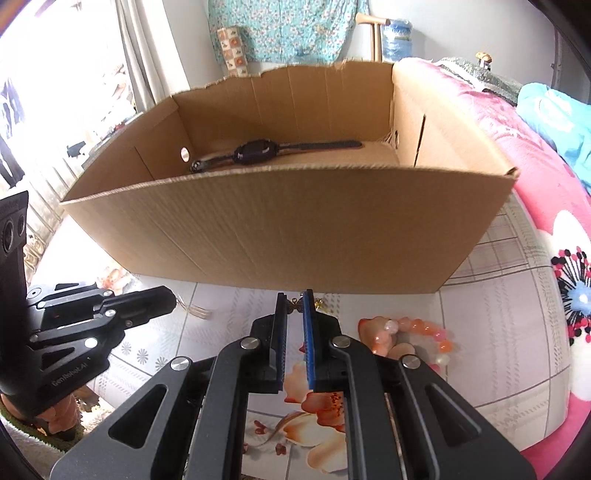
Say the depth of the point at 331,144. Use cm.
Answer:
The point at 331,144 sits about 26.7 cm away.
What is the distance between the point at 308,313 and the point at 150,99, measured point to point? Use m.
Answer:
It's about 1.958 m.
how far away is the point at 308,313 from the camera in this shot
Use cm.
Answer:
The point at 308,313 sits about 9.8 cm away.
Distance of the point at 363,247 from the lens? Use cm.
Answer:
About 10.5 cm.
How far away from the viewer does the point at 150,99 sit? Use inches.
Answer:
48.5 in.
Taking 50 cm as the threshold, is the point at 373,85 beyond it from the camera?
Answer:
No
